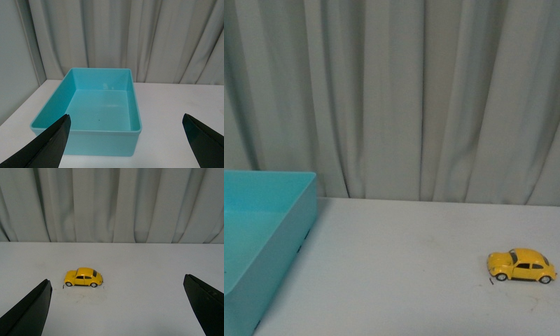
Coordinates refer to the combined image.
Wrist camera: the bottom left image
> If the gripper moves 20cm in the direction it points, is it still short of the toy near [83, 277], or not?
yes
> From the jaws, how far left or right is the toy near [83, 277]? Answer in cm.
4.2cm left
